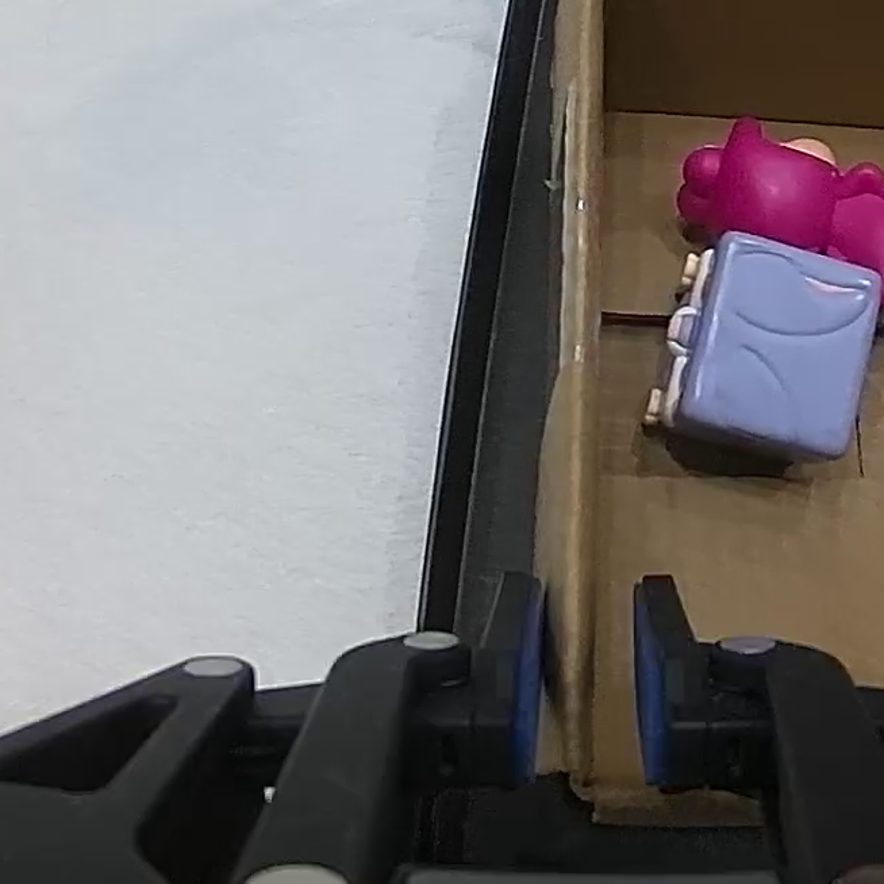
> The lilac block width? [inches]
1.7 in.
> What distance separates the lilac block at (771, 331) from the pink toy at (754, 185)? [inches]
1.7 in.
> For this image, determine the depth of the pink toy. [inches]
9.5 in.
> Compute the depth of the lilac block in camera coordinates. [inches]
8.5 in.
